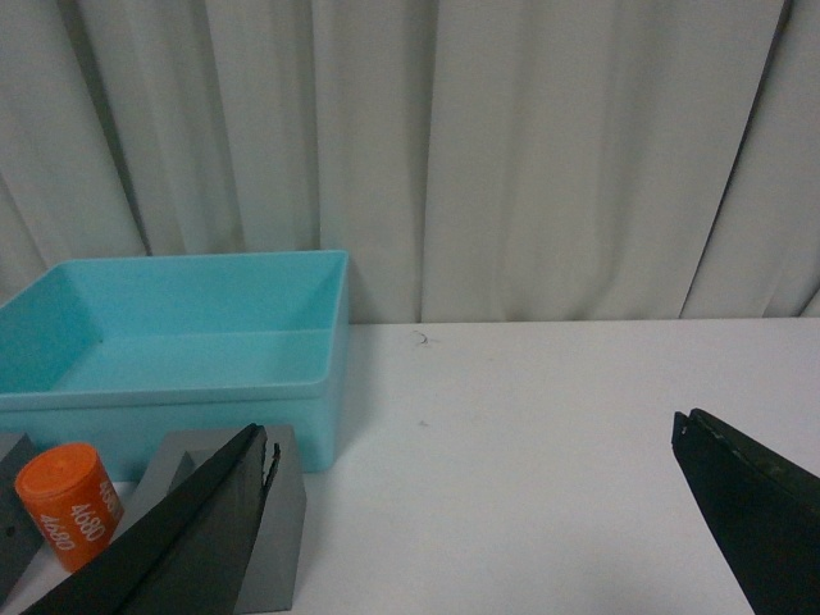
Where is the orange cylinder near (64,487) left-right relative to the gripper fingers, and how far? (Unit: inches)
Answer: left: 8.8
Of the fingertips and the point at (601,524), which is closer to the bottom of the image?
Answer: the point at (601,524)
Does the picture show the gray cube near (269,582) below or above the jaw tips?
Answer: below
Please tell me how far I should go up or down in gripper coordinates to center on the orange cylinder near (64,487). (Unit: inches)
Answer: down: 7.1
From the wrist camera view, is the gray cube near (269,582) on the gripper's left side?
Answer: yes
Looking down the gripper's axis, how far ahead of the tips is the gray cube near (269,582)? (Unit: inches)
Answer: 4.2
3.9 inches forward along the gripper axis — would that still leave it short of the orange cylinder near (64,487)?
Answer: yes
